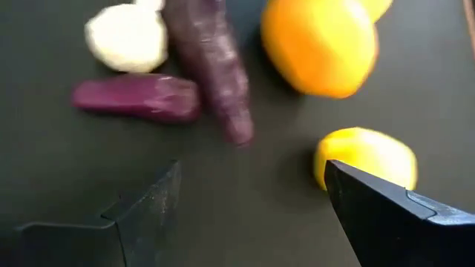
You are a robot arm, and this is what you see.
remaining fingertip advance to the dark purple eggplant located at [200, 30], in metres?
Approx. 0.033 metres.

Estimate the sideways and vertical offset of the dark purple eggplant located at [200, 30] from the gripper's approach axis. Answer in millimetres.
Left by 29 millimetres, then up by 62 millimetres.

